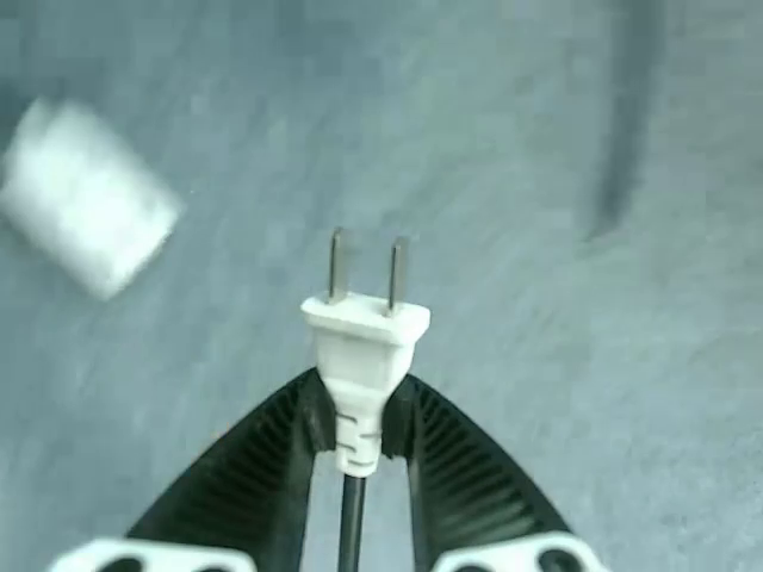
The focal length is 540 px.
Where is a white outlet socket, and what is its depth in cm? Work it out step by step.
Pixel: (85, 197)
Endpoints: (35, 244), (125, 141)
Size in the image = √((125 - 35)² + (244 - 141)²) = 137 px
Physical size ≈ 5.1 cm
Depth = focal length × physical size / size in the image = 540 × 5.1 / 137 = 20.1 cm
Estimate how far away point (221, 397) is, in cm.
22.1
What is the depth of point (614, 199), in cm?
23.4
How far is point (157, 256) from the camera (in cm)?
20.8
